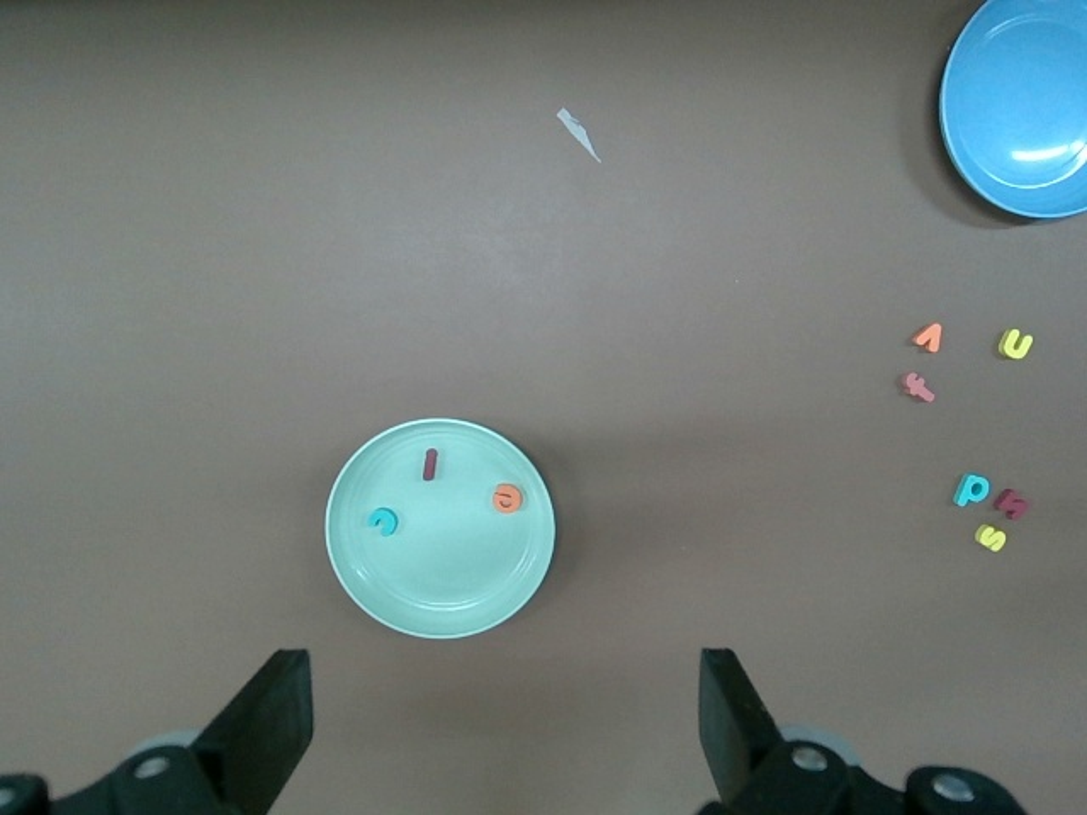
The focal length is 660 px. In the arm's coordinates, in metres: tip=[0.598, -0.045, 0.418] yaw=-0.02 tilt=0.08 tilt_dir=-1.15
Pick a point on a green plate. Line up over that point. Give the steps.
Green plate: pixel (435, 550)
Going straight down, the gripper lands at: (521, 409)
Gap right in the image ≈ -0.080 m
Gap up in the image ≈ -0.125 m
Image right, in the arm's axes = (cos(yaw), sin(yaw)) = (cos(-0.02), sin(-0.02)) = (1.000, -0.020)
Image up, in the arm's axes = (-sin(yaw), cos(yaw)) = (0.020, 1.000)
Move = gap right × image right + gap up × image up = -0.080 × (1.000, -0.020) + (-0.125) × (0.020, 1.000) = (-0.083, -0.123) m
Goal = tip + move = (0.598, -0.045) + (-0.083, -0.123) = (0.515, -0.168) m
Length of the move = √((-0.083)² + (-0.123)²) = 0.148 m
Lined up before the move (within 0.02 m)? 0.148 ≥ 0.02, so no
